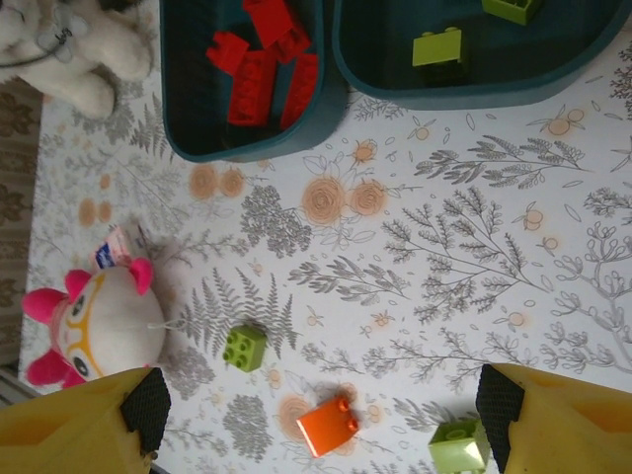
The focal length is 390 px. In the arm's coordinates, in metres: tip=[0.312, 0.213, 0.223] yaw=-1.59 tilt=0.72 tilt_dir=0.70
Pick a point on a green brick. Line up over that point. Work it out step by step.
Green brick: pixel (244, 350)
Spot straight below the gripper: (469, 305)
Gap right in the image ≈ -0.188 m
Gap up in the image ≈ -0.043 m
Image right, in the arm's axes = (cos(yaw), sin(yaw)) = (cos(-1.59), sin(-1.59)) = (-0.019, -1.000)
Image up, in the arm's axes = (-sin(yaw), cos(yaw)) = (1.000, -0.019)
Move = gap right * image right + gap up * image up = -0.188 * (-0.019, -1.000) + (-0.043) * (1.000, -0.019) = (-0.039, 0.189) m
Goal = tip + move = (0.312, 0.213) + (-0.039, 0.189) = (0.273, 0.402) m
Length of the move = sqrt((-0.039)^2 + 0.189^2) = 0.193 m
Lined up before moving (within 0.02 m)? 0.193 >= 0.02, so no
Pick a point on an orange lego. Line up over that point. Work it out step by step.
Orange lego: pixel (328, 427)
Spot straight below the gripper: (469, 305)
Gap right in the image ≈ -0.104 m
Gap up in the image ≈ -0.094 m
Image right, in the arm's axes = (cos(yaw), sin(yaw)) = (cos(-1.59), sin(-1.59)) = (-0.019, -1.000)
Image up, in the arm's axes = (-sin(yaw), cos(yaw)) = (1.000, -0.019)
Move = gap right * image right + gap up * image up = -0.104 * (-0.019, -1.000) + (-0.094) * (1.000, -0.019) = (-0.092, 0.106) m
Goal = tip + move = (0.312, 0.213) + (-0.092, 0.106) = (0.220, 0.319) m
Length of the move = sqrt((-0.092)^2 + 0.106^2) = 0.140 m
Lined up before moving (within 0.02 m)? 0.140 >= 0.02, so no
